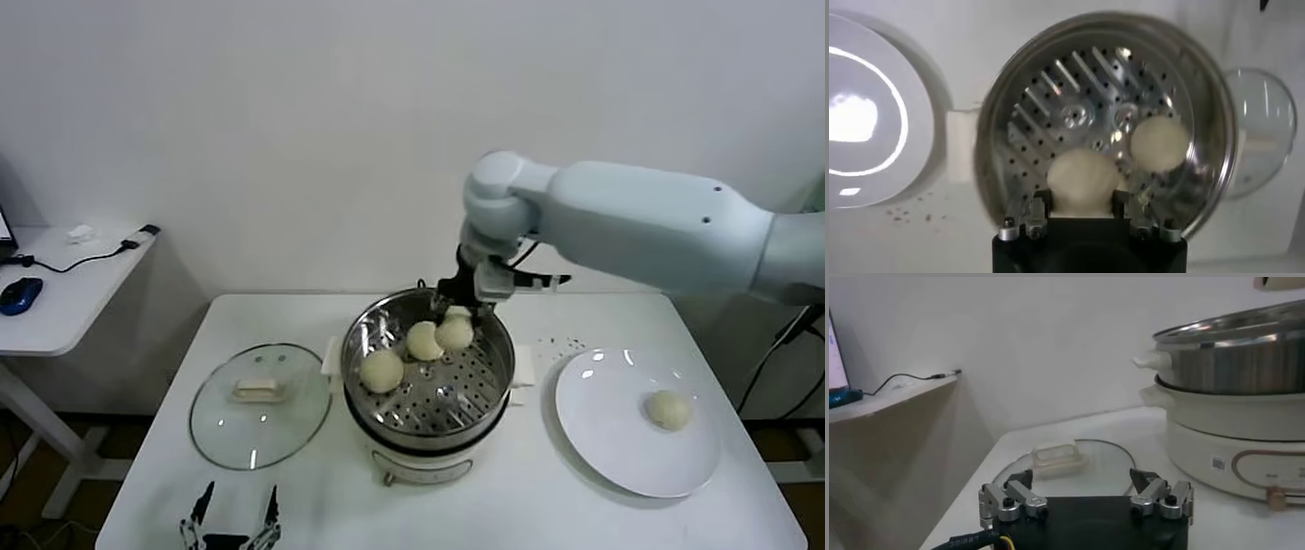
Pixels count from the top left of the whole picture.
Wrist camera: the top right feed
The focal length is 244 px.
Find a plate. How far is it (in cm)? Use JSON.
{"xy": [866, 122], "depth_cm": 42.0}
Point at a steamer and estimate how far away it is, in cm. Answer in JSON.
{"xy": [1104, 118], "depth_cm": 32.8}
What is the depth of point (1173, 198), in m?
0.356
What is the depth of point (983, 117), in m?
0.254
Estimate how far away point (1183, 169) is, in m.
0.357
